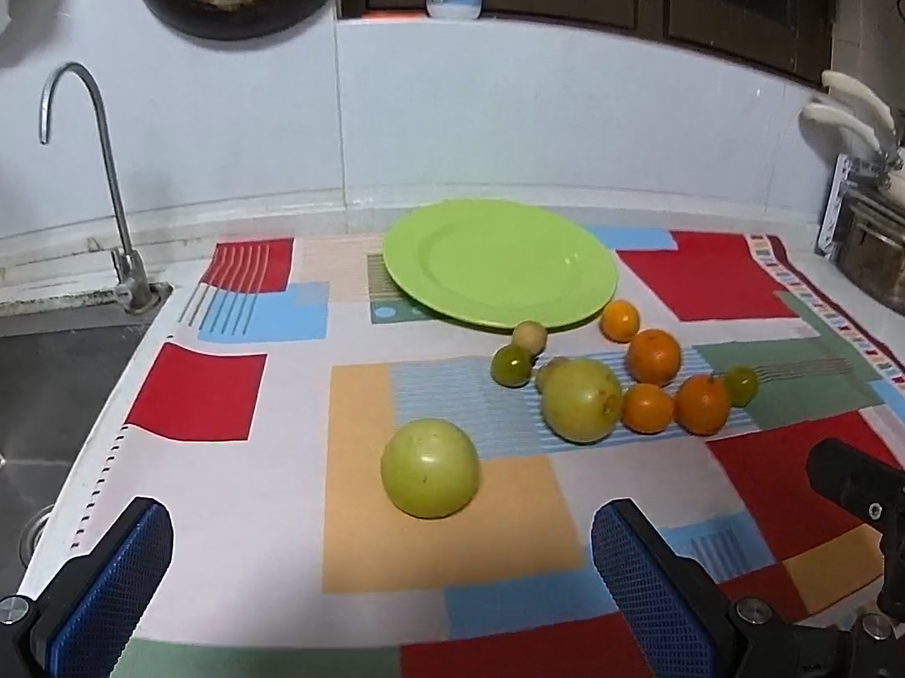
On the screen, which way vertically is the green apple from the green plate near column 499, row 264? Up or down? down
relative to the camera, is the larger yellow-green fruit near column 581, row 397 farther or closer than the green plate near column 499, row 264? closer
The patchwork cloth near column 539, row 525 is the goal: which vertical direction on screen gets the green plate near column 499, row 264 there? down
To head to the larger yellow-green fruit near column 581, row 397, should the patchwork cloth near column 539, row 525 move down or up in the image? up
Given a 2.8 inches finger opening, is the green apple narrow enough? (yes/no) yes
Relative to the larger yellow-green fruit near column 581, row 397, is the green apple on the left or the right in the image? left
